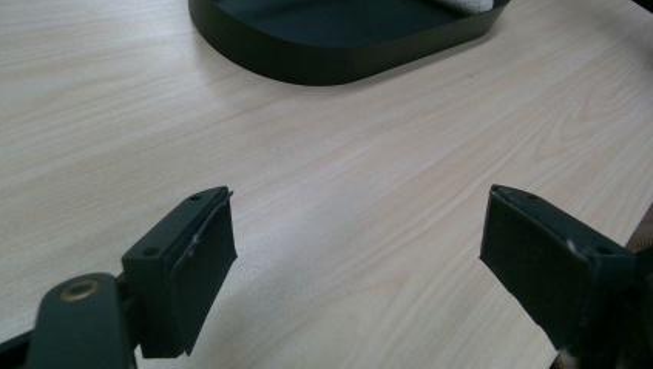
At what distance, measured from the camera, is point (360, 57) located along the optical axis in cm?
20.6

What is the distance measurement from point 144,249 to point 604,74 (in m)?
0.410

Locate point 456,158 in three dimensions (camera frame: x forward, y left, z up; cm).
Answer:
(20.9, -8.1, 1.6)

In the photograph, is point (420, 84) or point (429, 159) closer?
point (429, 159)

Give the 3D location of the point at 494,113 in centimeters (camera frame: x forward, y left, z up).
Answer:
(24.3, -12.3, 5.2)

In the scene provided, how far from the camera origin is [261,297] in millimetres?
139

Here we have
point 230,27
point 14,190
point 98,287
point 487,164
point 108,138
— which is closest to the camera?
point 98,287

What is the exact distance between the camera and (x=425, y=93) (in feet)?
0.774

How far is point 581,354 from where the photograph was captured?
68 millimetres

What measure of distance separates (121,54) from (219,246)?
0.159 metres

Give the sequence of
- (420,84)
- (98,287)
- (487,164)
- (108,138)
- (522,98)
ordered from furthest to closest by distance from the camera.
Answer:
(522,98)
(420,84)
(487,164)
(108,138)
(98,287)

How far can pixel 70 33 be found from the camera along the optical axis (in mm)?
186

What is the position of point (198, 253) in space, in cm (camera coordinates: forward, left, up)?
(7.6, 2.9, -1.6)

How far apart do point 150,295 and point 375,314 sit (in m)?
0.105

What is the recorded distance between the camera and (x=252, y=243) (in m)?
0.150

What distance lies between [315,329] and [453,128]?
15.7cm

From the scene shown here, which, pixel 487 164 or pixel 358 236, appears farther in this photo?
pixel 487 164

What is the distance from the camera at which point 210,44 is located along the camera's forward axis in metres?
0.207

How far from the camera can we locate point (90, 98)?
168 mm

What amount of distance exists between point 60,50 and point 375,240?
0.195m

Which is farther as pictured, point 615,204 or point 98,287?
point 615,204

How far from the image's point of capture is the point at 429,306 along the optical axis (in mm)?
154

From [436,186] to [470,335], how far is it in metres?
0.080
